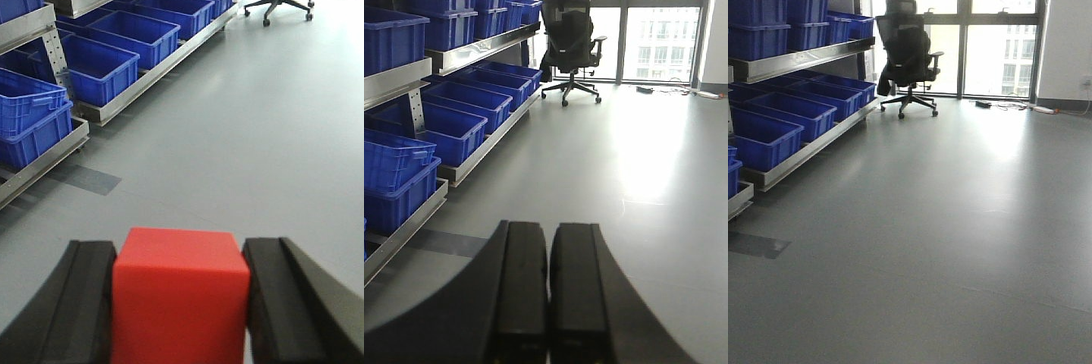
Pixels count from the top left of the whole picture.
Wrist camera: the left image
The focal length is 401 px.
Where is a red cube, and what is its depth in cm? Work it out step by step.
Pixel: (178, 296)
Edges: (111, 296), (247, 300)
Span in the image = √((247 − 111)² + (300 − 296)²) = 136 px
Real span ≈ 3.3 cm
Distance = focal length × real span ÷ span in the image = 401 × 3.3 ÷ 136 = 9.7 cm
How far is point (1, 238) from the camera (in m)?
1.661
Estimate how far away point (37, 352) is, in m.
0.072
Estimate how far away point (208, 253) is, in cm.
10.4
